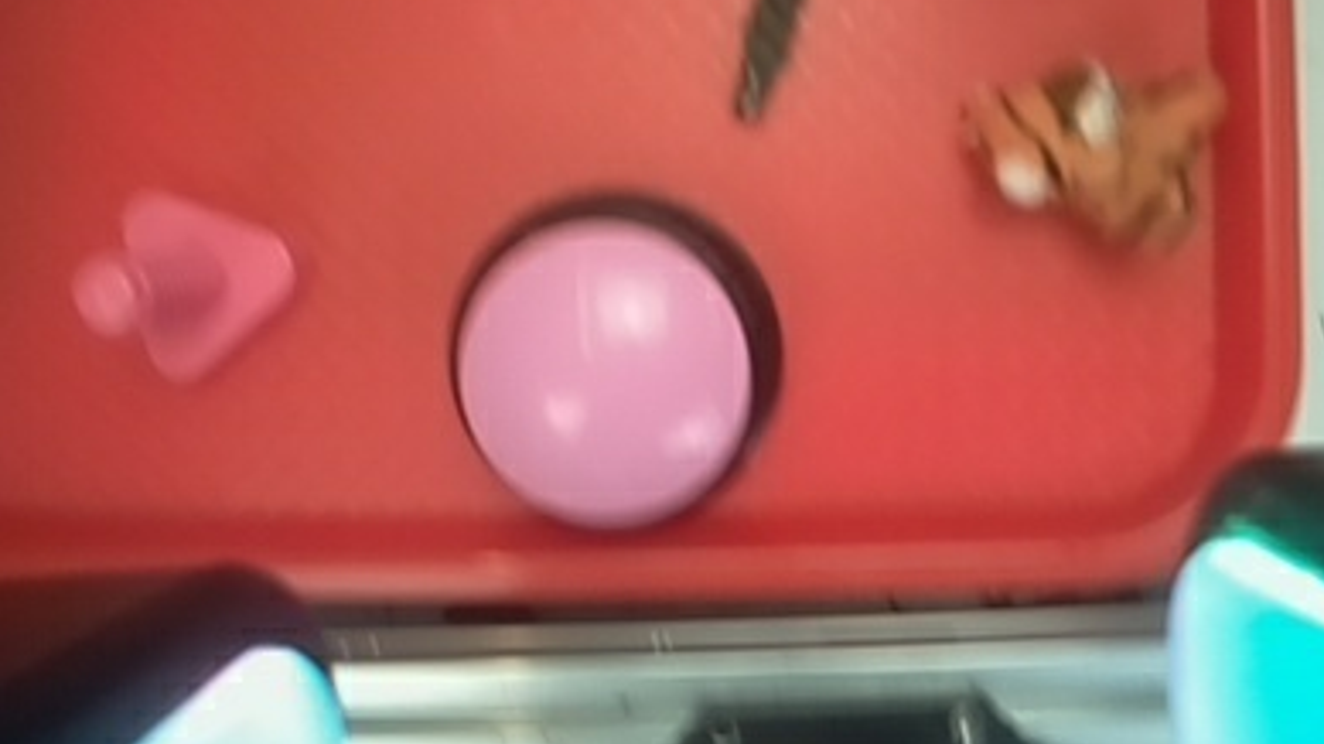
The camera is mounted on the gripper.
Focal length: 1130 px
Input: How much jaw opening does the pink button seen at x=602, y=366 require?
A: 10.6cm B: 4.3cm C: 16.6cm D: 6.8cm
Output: D
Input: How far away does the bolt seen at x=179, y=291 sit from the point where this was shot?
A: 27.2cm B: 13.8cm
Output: A
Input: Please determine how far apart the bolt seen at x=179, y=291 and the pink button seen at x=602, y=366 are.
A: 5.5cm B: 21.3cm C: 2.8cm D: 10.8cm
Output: D
